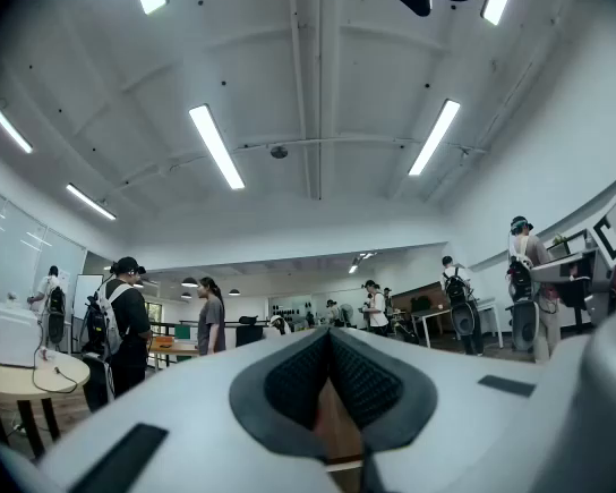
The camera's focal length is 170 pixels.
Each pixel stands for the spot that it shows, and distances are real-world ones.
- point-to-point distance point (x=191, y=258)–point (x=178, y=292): 11.4 ft
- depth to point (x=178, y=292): 17.7 ft
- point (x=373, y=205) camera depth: 11.1 ft
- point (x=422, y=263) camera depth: 14.2 ft
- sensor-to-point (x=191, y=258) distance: 10.6 ft
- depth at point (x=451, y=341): 8.7 ft
